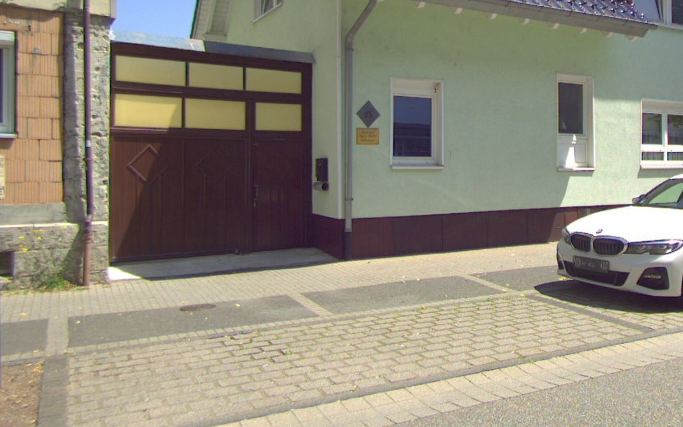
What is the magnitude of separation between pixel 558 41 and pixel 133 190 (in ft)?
26.0

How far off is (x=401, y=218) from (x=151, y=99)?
4187 millimetres

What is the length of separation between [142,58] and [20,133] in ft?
6.85

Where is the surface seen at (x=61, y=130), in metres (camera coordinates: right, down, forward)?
(-3.40, -1.00, 7.98)

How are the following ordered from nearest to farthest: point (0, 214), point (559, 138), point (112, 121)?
1. point (0, 214)
2. point (112, 121)
3. point (559, 138)

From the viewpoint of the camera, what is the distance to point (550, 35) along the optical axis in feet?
36.5

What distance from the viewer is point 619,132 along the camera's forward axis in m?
12.1

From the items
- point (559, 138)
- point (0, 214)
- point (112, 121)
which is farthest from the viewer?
point (559, 138)

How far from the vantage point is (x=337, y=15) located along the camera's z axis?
9.29 meters

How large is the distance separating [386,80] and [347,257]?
2783 mm

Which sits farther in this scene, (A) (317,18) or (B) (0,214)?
(A) (317,18)

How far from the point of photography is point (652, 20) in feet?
40.2

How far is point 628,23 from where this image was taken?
10.9 metres

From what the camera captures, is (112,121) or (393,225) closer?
(112,121)

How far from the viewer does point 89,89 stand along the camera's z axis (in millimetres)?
8062

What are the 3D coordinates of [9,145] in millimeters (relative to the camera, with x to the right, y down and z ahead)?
(-3900, -799, 7784)

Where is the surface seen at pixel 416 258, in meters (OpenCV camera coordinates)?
(1.14, 0.65, 9.27)

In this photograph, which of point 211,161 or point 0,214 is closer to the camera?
point 0,214

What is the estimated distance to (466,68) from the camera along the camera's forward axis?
10.4 meters

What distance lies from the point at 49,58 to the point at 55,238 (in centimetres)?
211

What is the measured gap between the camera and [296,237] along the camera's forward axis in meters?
10.5

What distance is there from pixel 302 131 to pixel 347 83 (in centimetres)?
132

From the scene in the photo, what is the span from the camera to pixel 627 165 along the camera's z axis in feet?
40.1
